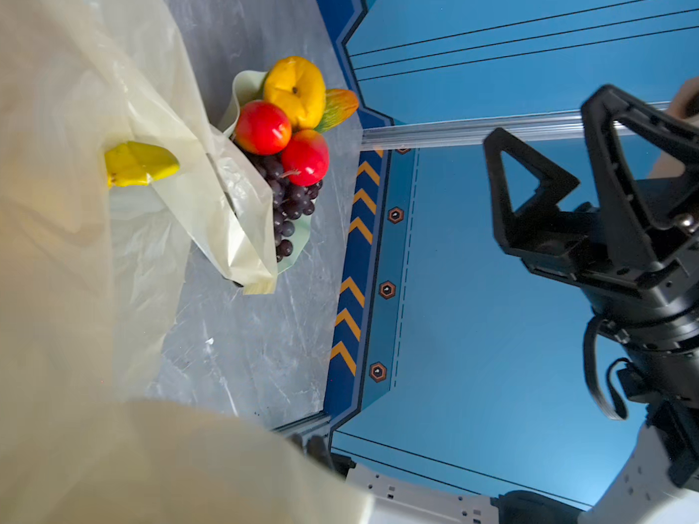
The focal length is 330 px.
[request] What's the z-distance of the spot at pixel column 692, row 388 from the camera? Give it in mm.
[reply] It's 241 mm away.
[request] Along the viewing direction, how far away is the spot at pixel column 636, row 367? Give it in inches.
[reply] 10.4 in.
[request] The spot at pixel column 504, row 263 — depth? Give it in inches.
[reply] Somewhere near 33.3 in.
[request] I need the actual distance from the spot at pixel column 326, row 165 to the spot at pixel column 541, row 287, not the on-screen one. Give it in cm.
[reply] My estimate is 66.2 cm.
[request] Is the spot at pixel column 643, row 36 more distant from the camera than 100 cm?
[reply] No
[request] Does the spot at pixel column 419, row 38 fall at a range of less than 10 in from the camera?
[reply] No
